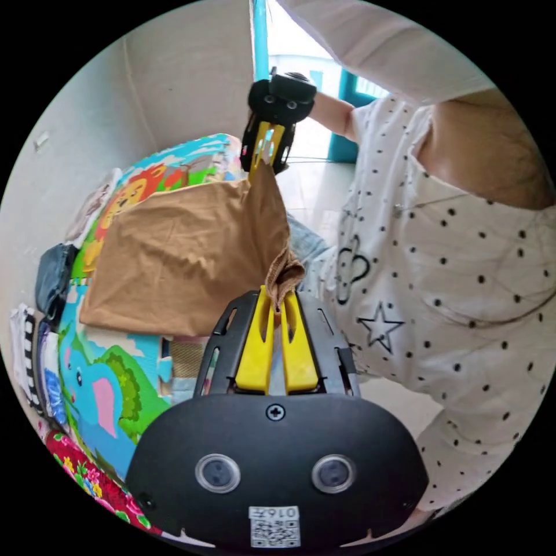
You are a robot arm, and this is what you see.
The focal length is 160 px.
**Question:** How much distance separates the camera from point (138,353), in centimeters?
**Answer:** Approximately 27.0 cm.

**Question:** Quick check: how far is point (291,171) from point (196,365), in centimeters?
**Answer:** Approximately 191.6 cm.

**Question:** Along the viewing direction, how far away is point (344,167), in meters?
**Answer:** Approximately 1.677 m.

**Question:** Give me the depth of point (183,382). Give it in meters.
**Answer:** Approximately 0.293 m.

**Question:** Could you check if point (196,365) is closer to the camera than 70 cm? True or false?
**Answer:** True.

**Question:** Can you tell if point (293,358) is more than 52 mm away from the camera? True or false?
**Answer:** True.

